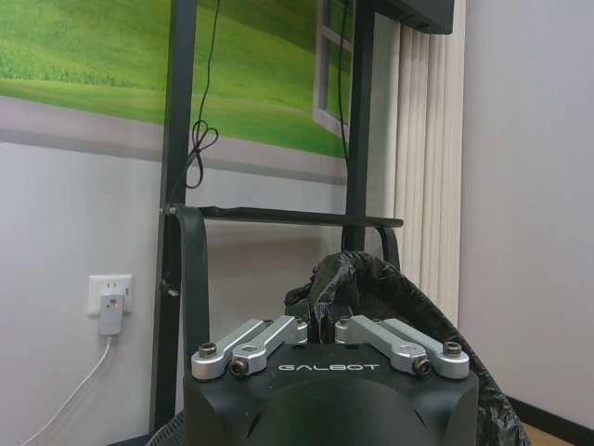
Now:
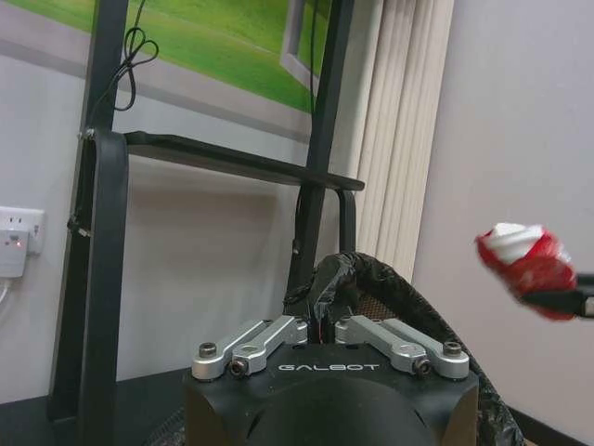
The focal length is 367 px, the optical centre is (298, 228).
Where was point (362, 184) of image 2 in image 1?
[400, 221]
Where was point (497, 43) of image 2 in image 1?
[511, 71]
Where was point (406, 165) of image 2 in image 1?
[440, 194]
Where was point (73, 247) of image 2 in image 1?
[162, 305]
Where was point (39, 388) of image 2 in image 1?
[137, 427]
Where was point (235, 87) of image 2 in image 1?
[276, 147]
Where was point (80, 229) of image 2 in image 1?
[169, 290]
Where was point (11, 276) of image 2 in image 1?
[111, 333]
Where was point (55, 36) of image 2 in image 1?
[133, 132]
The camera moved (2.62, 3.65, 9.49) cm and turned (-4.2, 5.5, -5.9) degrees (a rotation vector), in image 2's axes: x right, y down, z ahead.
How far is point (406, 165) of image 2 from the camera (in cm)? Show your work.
Same point in image 1: (440, 194)
Lens distortion: small
With the camera's turn undone = (440, 194) rotated by (4.2, -5.5, 5.9) degrees = (406, 181)
Shift in y = 181 - 165 = 16 px
Pixels from centre = 181 - 228 = -47 px
Depth = (focal length × move down - pixels from centre × move ahead) / shift = (367 × 3.65 - (-47) × 9.49) / 16 = (1339.55 - (-446.03)) / 16 = 1785.58 / 16 = 111.6 cm
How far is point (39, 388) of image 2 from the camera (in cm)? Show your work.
Same point in image 1: (137, 427)
Lens distortion: small
With the camera's turn undone = (137, 427) rotated by (4.2, -5.5, 5.9) degrees = (81, 383)
Shift in x = 81 - 39 = 42 px
Pixels from centre = 81 - 298 = -217 px
Depth = (focal length × move right - pixels from centre × move ahead) / shift = (367 × 2.62 - (-217) × 9.49) / 42 = (961.54 - (-2059.33)) / 42 = 3020.87 / 42 = 71.9 cm
